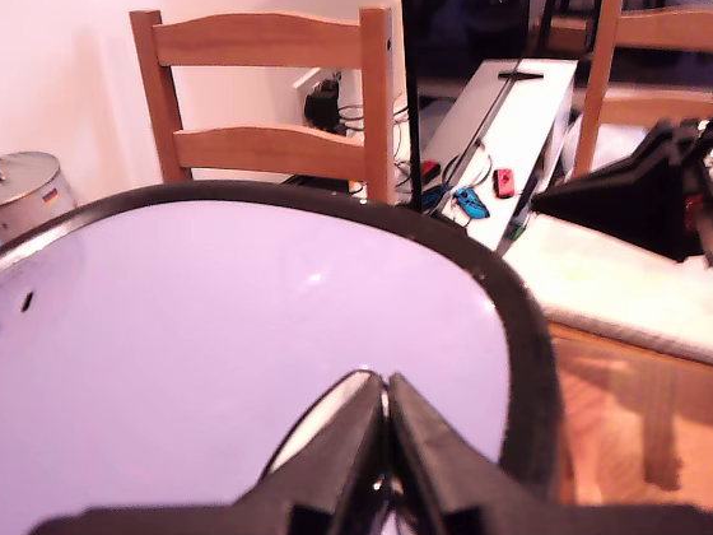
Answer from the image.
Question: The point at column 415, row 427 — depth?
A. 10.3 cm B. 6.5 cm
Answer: A. 10.3 cm

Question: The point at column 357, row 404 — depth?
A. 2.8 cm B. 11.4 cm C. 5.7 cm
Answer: B. 11.4 cm

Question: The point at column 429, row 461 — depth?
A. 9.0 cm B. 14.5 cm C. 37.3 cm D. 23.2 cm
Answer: A. 9.0 cm

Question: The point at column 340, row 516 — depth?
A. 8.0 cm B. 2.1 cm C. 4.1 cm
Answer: A. 8.0 cm

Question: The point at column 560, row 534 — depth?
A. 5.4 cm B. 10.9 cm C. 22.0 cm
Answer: A. 5.4 cm

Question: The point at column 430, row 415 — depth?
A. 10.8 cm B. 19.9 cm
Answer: A. 10.8 cm

